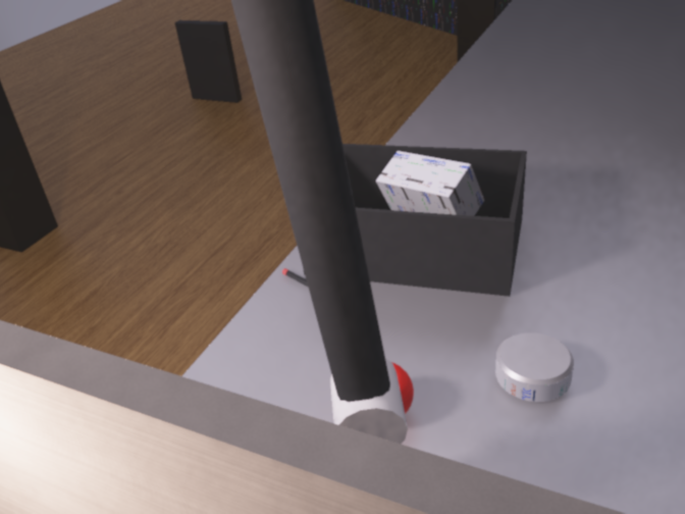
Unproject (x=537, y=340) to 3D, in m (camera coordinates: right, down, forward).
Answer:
(0.229, 0.097, 0.787)

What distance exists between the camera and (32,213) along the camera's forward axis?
266.5 cm

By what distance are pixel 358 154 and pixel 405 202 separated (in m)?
0.15

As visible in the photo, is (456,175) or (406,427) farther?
(456,175)

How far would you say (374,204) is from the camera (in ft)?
3.68

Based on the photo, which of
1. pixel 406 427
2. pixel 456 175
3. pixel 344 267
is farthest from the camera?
pixel 456 175

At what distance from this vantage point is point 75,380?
246mm

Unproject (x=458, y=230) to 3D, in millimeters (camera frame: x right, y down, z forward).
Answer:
(151, -34, 875)

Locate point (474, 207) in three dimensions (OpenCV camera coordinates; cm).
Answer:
(18.6, -7.0, 94.3)

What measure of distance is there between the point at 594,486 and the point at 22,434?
557 millimetres

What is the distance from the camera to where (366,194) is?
1115mm

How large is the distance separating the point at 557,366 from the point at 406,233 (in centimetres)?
26.6

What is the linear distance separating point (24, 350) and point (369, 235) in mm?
681

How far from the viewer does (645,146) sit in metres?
1.22

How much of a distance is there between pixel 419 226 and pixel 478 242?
8.0cm

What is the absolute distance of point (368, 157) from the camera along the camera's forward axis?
107.4cm

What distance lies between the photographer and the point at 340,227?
1.525 feet

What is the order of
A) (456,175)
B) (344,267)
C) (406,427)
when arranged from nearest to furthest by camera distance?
(344,267)
(406,427)
(456,175)

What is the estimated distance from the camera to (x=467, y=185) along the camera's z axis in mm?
914

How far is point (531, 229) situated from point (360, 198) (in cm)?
28.2

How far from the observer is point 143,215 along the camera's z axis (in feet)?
9.22

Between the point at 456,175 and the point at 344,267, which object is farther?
the point at 456,175
